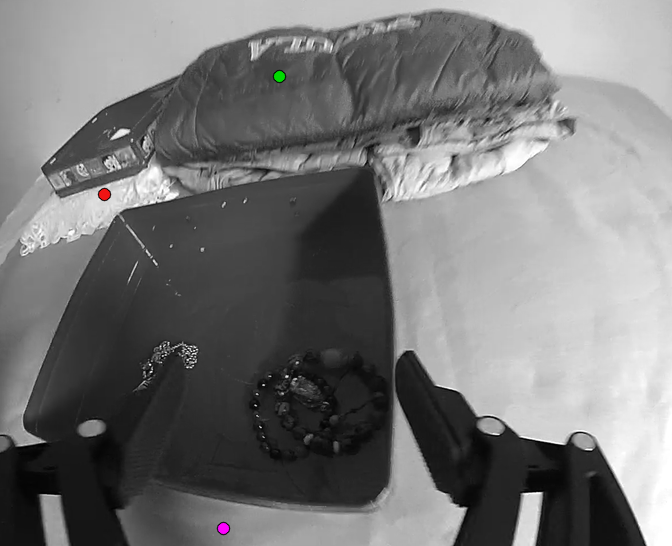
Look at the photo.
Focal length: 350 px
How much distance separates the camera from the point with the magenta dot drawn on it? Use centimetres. Approximately 17.0 cm.
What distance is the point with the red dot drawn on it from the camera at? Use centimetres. I'd estimate 40.9 cm.
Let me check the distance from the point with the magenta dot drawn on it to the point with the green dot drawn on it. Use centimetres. Somewhere around 40.8 cm.
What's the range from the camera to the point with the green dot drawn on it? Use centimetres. Looks like 33.6 cm.
